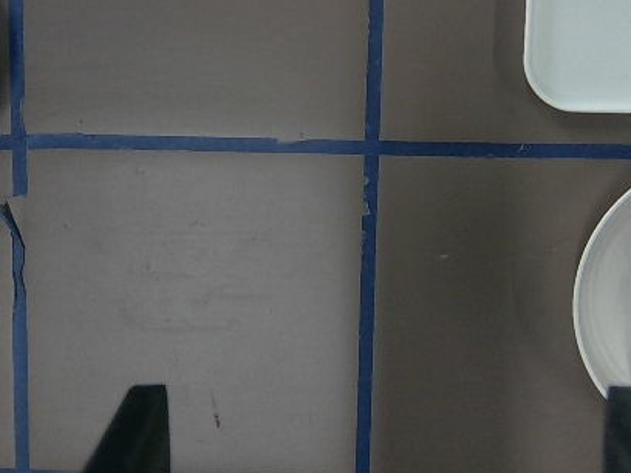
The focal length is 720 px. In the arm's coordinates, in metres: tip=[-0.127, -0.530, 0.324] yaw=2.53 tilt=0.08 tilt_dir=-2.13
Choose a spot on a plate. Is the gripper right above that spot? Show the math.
Plate: pixel (611, 322)
Spot straight below the gripper: (350, 216)
Offset right in the image ~ 0.174 m
Offset up in the image ~ -0.074 m
Image right, in the arm's axes = (cos(yaw), sin(yaw)) = (cos(2.53), sin(2.53)) = (-0.819, 0.574)
Image up, in the arm's axes = (-sin(yaw), cos(yaw)) = (-0.574, -0.819)
Move = offset right * image right + offset up * image up = 0.174 * (-0.819, 0.574) + (-0.074) * (-0.574, -0.819) = (-0.100, 0.160) m
Target = tip + move = (-0.127, -0.530) + (-0.100, 0.160) = (-0.227, -0.370) m
Length of the move = sqrt((-0.100)**2 + 0.160**2) = 0.189 m
Lined up (within 0.02 m)? 0.189 >= 0.02, so no
